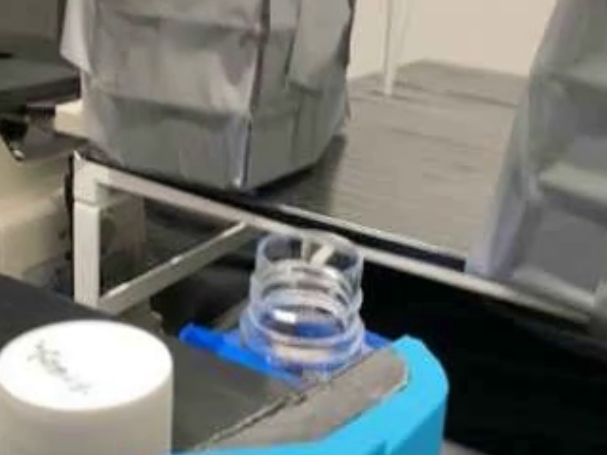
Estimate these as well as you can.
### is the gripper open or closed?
can't tell from this view

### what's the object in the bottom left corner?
white cap with handwriting on top

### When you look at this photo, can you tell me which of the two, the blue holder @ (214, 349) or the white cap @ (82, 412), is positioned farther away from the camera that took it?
blue holder

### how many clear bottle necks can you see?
There is one clear bottle neck.

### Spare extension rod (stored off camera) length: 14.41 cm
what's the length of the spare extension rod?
14.41 cm

